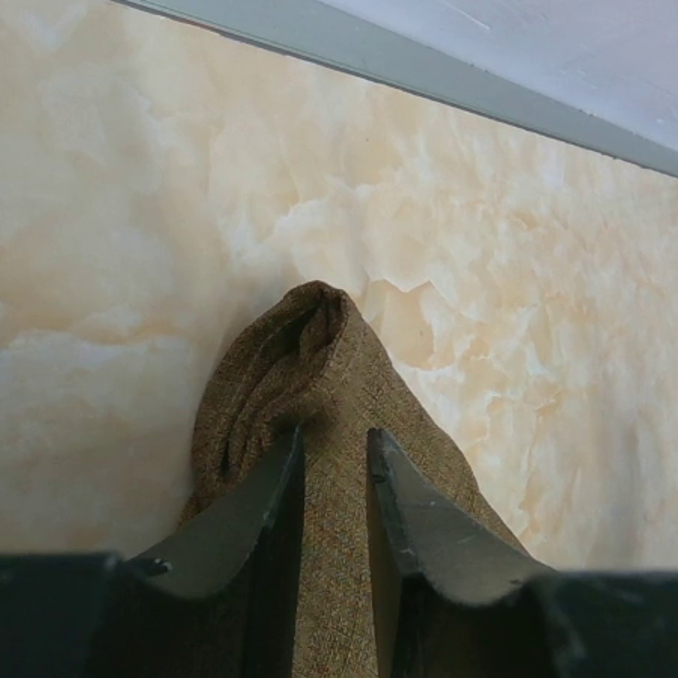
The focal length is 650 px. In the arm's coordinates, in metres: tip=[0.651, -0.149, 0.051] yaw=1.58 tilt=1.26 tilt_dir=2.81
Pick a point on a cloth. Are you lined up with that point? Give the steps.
Cloth: at (303, 372)
Where the gripper would land if it went straight down: (328, 446)
Error right in the picture ~ -0.006 m
Error up in the picture ~ 0.017 m
Picture right, in the arm's axes = (cos(yaw), sin(yaw)) = (cos(1.58), sin(1.58)) = (-0.009, 1.000)
Picture up, in the arm's axes = (-sin(yaw), cos(yaw)) = (-1.000, -0.009)
Move = error right * picture right + error up * picture up = -0.006 * (-0.009, 1.000) + 0.017 * (-1.000, -0.009) = (-0.017, -0.006) m
New position = tip + move = (0.651, -0.149) + (-0.017, -0.006) = (0.634, -0.155) m
Distance to move = sqrt((-0.017)**2 + (-0.006)**2) = 0.018 m
Lined up (within 0.02 m)? 0.018 < 0.02, so yes
